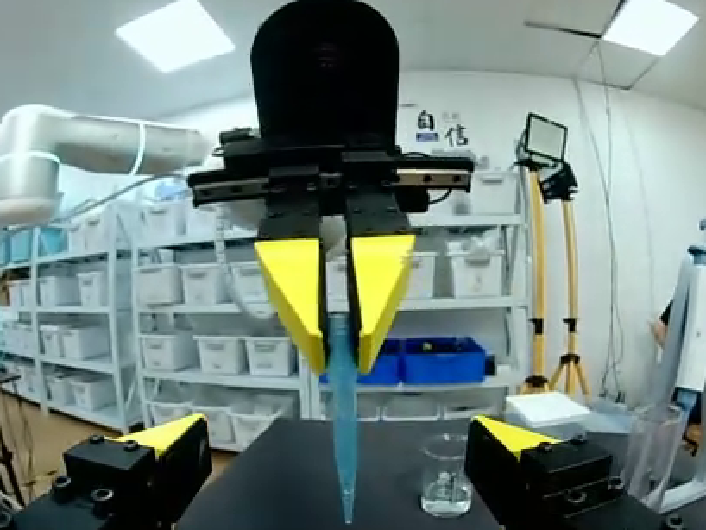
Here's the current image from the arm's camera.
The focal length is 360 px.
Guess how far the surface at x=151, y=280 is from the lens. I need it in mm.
About 1979 mm from the camera.
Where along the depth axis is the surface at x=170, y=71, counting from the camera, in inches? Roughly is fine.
It's about 85 in away.
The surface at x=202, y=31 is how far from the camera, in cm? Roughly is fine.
Somewhere near 178 cm.
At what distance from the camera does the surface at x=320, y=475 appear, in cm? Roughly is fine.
The depth is 44 cm.
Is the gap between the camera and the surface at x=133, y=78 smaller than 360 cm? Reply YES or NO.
YES
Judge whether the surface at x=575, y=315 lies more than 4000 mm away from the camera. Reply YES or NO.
NO
